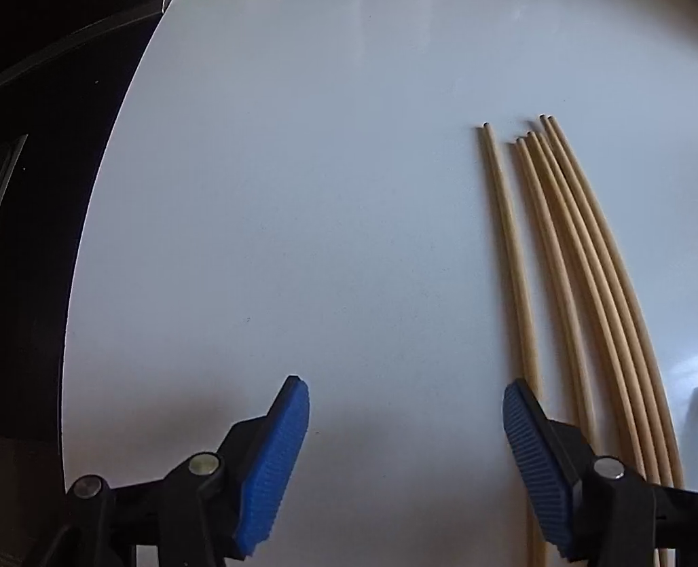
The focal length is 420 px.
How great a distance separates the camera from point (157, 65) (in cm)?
26.4

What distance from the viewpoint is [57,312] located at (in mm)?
188

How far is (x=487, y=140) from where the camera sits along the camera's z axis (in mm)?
206

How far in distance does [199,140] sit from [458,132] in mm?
149

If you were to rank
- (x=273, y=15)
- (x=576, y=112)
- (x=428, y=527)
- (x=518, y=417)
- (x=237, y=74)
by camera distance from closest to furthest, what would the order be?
(x=518, y=417) → (x=428, y=527) → (x=576, y=112) → (x=237, y=74) → (x=273, y=15)

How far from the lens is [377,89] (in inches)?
9.05

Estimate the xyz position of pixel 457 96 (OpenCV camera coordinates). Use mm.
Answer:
(62, -113, 224)

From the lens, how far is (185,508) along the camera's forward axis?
6.7 cm

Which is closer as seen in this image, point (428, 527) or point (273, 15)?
point (428, 527)

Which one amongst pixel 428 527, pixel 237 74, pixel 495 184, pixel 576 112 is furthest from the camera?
pixel 237 74

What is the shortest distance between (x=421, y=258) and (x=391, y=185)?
0.042m

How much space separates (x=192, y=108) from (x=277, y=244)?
0.124 metres

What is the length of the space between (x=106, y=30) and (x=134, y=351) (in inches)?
13.43

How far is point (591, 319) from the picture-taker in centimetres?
16.4

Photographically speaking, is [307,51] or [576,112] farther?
[307,51]

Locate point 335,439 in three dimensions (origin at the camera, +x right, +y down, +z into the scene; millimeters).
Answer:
(-6, 61, 155)

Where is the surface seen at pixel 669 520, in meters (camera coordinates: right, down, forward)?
(0.063, 0.050, 0.056)

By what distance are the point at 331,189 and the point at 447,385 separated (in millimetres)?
108

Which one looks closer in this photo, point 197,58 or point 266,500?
point 266,500

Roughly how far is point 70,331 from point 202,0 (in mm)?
307

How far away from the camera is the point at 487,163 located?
0.202 m

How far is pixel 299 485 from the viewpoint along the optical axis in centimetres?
14.9

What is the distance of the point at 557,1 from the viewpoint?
27.8cm
